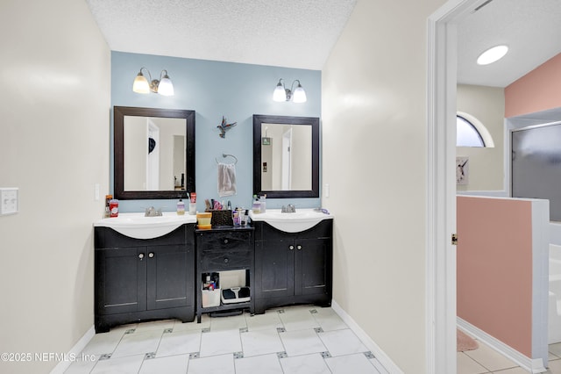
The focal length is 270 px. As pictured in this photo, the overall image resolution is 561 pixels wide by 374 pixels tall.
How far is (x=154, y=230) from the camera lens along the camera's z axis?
88.8 inches

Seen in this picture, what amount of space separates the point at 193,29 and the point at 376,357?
3.01 metres

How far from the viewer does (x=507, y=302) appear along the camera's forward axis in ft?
6.34

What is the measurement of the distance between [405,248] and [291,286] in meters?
1.29

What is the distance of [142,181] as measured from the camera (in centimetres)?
271

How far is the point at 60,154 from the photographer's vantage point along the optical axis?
5.68 ft

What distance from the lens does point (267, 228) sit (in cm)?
256

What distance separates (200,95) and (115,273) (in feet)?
6.04

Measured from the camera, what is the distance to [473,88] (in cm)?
319

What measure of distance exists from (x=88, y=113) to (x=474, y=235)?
321cm

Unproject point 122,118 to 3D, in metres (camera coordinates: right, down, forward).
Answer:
(-1.53, -0.66, 2.65)

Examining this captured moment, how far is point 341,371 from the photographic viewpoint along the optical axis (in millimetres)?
1790

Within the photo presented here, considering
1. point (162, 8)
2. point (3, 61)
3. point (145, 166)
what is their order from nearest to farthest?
point (3, 61)
point (162, 8)
point (145, 166)

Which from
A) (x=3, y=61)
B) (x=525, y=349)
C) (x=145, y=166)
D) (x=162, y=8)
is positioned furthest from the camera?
(x=145, y=166)

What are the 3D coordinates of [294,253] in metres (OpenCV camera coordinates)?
(0.13, 0.63, 2.62)

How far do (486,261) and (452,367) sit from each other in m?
1.01

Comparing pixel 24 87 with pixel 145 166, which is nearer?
pixel 24 87

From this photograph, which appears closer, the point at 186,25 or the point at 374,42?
the point at 374,42

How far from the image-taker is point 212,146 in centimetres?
286

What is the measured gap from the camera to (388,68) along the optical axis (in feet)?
5.94

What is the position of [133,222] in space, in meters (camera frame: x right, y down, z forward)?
(-1.21, 0.29, 2.25)

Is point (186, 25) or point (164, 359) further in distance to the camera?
point (186, 25)

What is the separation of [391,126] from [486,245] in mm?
1222
